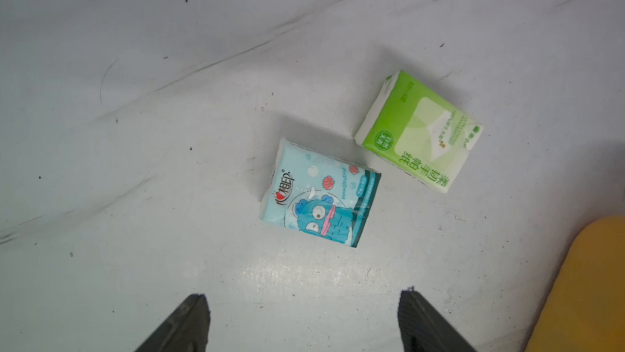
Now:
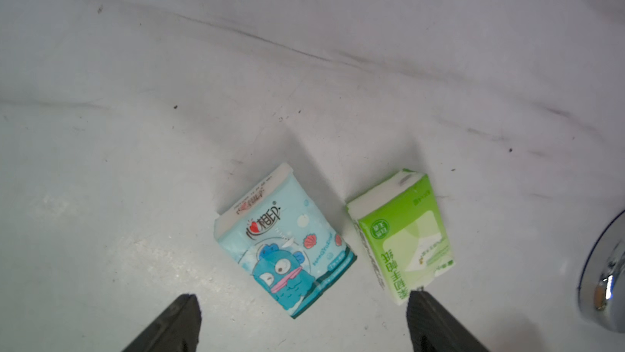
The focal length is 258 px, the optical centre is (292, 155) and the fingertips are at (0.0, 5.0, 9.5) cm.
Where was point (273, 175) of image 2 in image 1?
[278, 152]
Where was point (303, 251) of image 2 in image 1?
[327, 193]
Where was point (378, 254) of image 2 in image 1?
[396, 161]
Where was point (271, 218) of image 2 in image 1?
[287, 182]
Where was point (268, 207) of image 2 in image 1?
[281, 176]
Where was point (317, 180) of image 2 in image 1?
[318, 134]
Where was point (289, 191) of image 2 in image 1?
[289, 156]
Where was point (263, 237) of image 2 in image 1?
[290, 199]
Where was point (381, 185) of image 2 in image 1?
[373, 104]
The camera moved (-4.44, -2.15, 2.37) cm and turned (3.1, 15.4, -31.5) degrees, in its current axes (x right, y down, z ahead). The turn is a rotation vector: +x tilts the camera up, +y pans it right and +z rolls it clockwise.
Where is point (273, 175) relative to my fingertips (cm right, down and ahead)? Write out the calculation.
Same point in image 1: (278, 152)
Lens distortion: small
With the camera's turn undone = (278, 152) rotated by (-3.1, -15.4, 31.5) degrees = (209, 139)
Parallax in x = 209 − 273 = -64 px
Pixels from centre = 209 − 292 = -83 px
Depth = (focal length × move right − pixels from centre × move ahead) / parallax = (258 × (-4.44) − (-83) × 2.37) / (-64) = (-1145.52 − (-196.71)) / (-64) = -948.81 / (-64) = 14.8 cm
Right of the camera = (x − centre x) × depth / focal length = (273 − 292) × 14.8 / 258 = -1.1 cm
Down from the camera = (y − centre y) × depth / focal length = (175 − 155) × 14.8 / 258 = 1.1 cm
From the fingertips = (right, down, depth) − fingertips = (-1.1, 1.1, 14.8) − (0.0, 5.0, 9.5) = (-1.1, -3.9, 5.3) cm
Between the fingers? no
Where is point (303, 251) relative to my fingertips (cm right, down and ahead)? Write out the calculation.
Same point in image 1: (327, 193)
Lens distortion: small
With the camera's turn undone = (327, 193) rotated by (-3.1, -15.4, 31.5) degrees = (231, 201)
Parallax in x = 231 − 303 = -72 px
Pixels from centre = 231 − 292 = -61 px
Depth = (focal length × move right − pixels from centre × move ahead) / parallax = (258 × (-4.44) − (-61) × 2.37) / (-72) = (-1145.52 − (-144.57)) / (-72) = -1000.95 / (-72) = 13.9 cm
Right of the camera ≈ 0.6 cm
Down from the camera ≈ 4.8 cm
From the fingertips = (right, down, depth) − fingertips = (0.6, 4.8, 13.9) − (0.0, 5.0, 9.5) = (0.6, -0.2, 4.4) cm
Between the fingers? no
